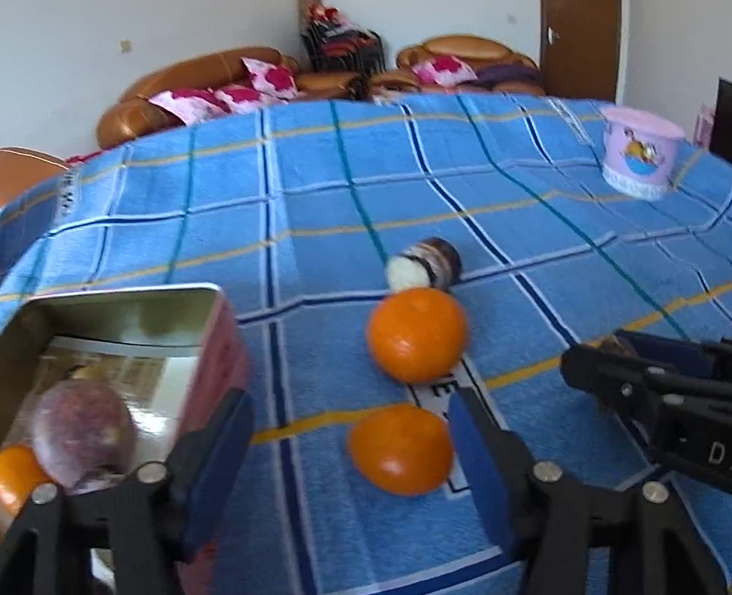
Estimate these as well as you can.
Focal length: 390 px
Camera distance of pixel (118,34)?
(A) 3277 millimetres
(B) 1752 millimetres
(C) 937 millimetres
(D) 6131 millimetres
(B)

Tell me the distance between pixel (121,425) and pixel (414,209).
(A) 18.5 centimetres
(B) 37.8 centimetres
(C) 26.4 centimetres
(C)

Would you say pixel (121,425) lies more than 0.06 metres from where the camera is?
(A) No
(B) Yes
(B)

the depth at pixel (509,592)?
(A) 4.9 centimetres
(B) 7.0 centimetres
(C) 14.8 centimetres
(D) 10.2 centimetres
(D)

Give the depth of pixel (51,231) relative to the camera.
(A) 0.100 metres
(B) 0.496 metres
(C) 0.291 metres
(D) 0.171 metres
(C)

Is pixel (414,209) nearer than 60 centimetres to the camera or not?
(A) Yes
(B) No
(A)

